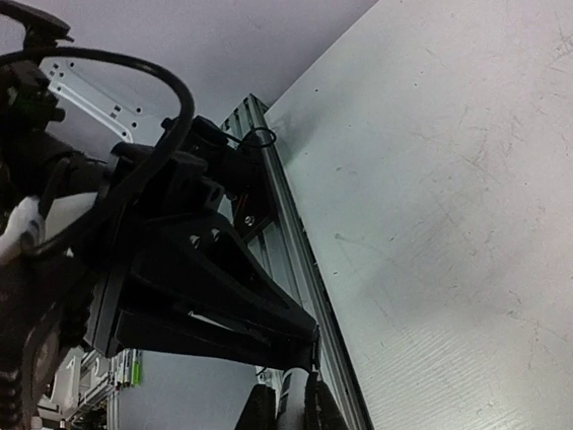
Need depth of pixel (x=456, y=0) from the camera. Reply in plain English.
That's 36.5 cm.

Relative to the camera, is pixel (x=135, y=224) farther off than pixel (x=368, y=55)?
No.

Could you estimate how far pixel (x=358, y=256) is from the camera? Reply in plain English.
It's roughly 32.6 cm from the lens.

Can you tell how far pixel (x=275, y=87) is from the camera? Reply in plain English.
About 61.4 cm from the camera.

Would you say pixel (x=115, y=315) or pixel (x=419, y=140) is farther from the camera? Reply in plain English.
I'd go with pixel (x=419, y=140).

